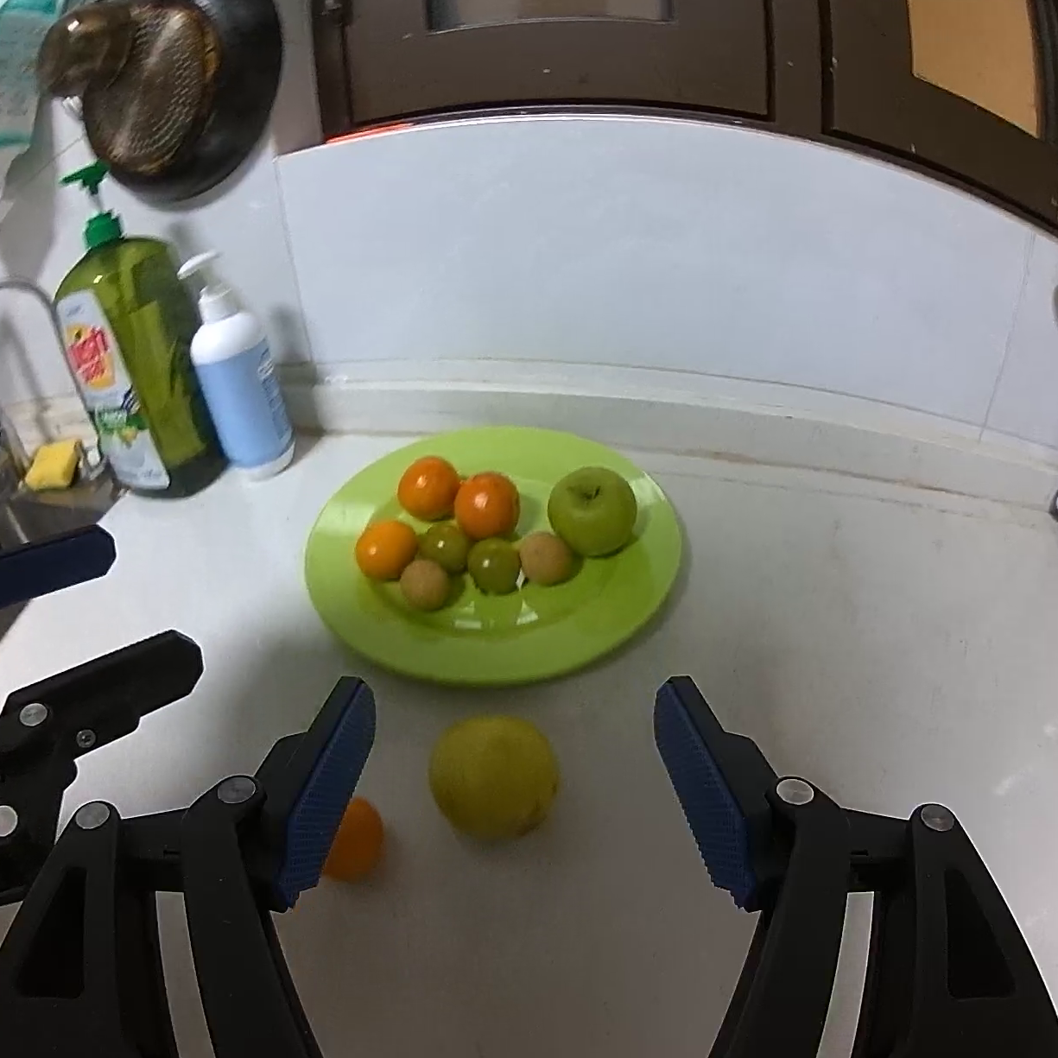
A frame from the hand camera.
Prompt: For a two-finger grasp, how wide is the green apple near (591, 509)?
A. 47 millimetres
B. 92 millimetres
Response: A

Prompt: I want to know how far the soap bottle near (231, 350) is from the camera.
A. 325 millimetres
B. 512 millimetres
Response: A

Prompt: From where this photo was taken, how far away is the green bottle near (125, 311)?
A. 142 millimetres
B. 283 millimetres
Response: B

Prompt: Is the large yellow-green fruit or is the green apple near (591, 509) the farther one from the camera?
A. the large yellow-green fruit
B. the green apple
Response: B

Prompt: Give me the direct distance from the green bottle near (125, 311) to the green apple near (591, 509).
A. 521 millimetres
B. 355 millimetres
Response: B

